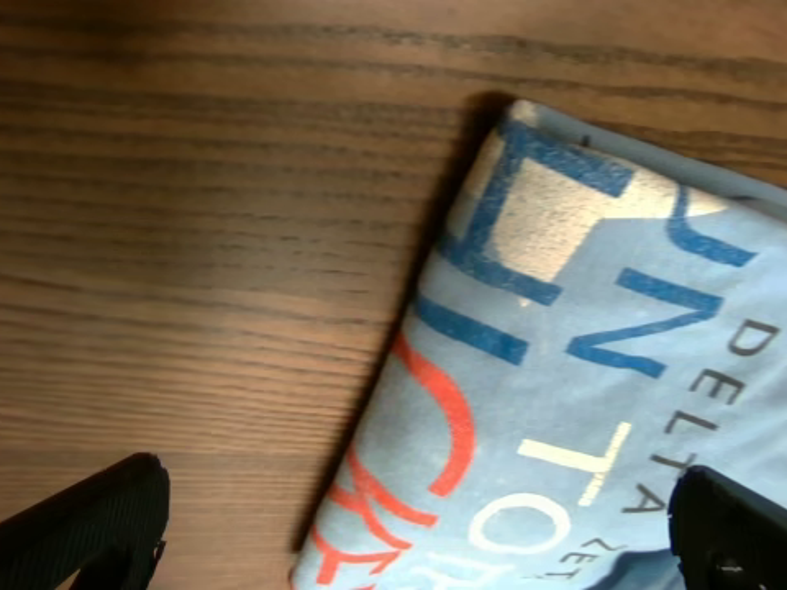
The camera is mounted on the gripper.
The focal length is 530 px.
The gap from the gripper tips to the cloth near (656, 326) is around 8.6cm.
